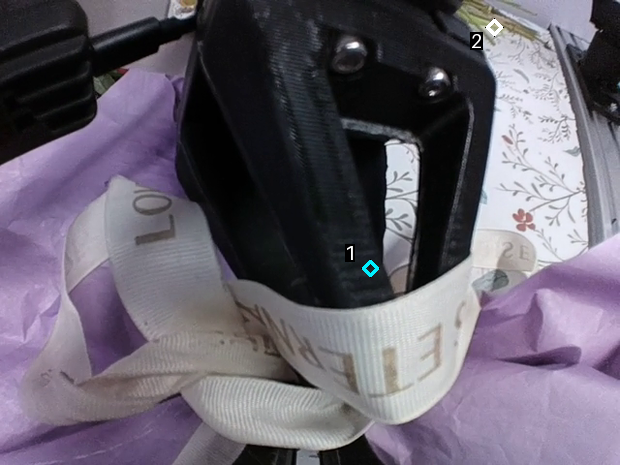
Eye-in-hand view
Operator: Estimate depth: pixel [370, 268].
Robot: approximately 5.0 cm
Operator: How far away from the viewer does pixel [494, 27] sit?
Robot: approximately 35.2 cm
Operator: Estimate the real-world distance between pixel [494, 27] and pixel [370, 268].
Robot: approximately 48.7 cm
